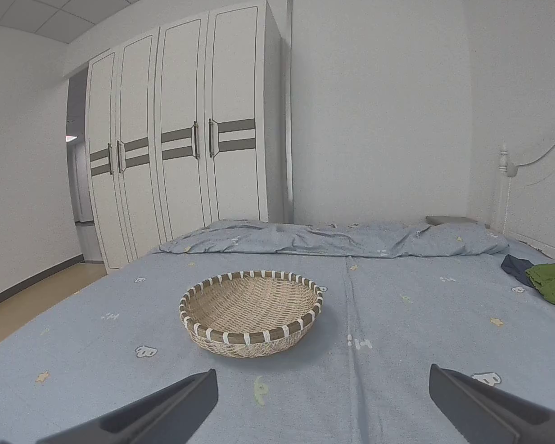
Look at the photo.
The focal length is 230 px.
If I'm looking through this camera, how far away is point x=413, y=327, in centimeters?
38.0 centimeters
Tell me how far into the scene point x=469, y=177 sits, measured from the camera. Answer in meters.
1.576 meters
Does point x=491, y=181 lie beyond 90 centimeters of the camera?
Yes
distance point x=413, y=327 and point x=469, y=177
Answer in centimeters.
190.8 centimeters
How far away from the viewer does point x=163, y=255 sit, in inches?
40.5 inches
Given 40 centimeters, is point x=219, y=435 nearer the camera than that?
Yes
